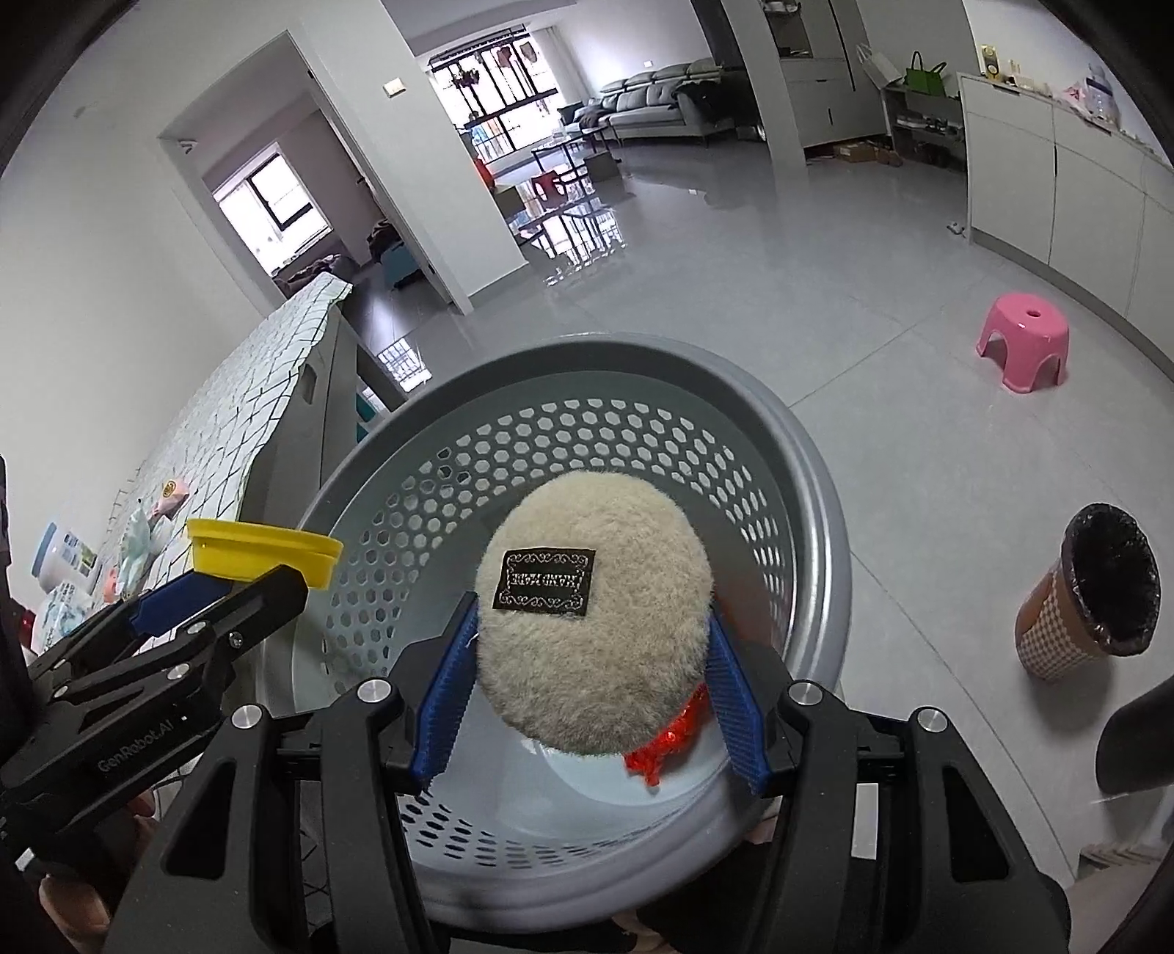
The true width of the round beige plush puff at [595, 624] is 0.055 m.
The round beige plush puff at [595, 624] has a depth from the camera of 0.096 m.
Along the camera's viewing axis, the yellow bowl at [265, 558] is 0.133 m out.
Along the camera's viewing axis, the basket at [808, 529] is 0.120 m out.
